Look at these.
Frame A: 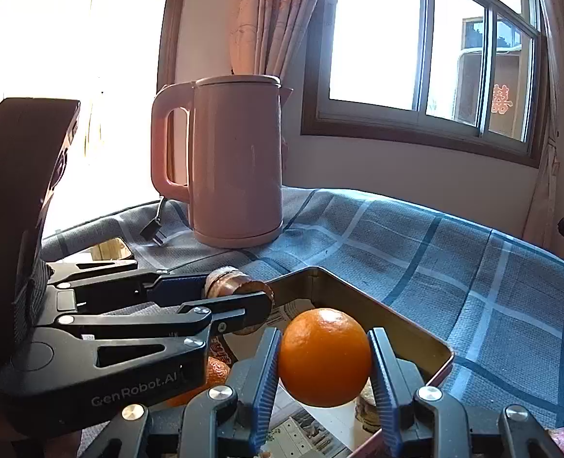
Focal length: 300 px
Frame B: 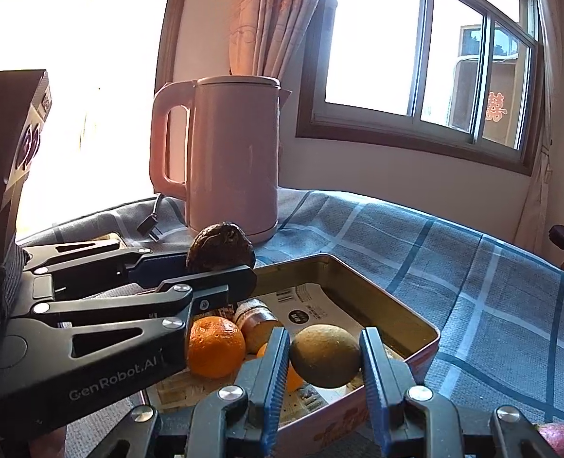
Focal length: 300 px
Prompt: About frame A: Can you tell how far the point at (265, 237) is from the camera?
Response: approximately 16.3 inches

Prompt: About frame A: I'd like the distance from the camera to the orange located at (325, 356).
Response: approximately 3.6 inches

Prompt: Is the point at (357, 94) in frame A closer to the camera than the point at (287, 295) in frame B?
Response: no

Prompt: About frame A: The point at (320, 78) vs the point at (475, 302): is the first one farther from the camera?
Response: yes

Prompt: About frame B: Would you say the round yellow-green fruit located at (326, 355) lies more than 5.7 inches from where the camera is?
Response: no

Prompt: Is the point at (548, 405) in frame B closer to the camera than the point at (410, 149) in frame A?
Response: yes

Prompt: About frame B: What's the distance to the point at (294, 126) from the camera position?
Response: approximately 44.2 inches

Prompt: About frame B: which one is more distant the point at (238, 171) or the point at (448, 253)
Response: the point at (238, 171)

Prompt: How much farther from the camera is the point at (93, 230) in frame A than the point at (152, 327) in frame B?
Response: 12.0 inches

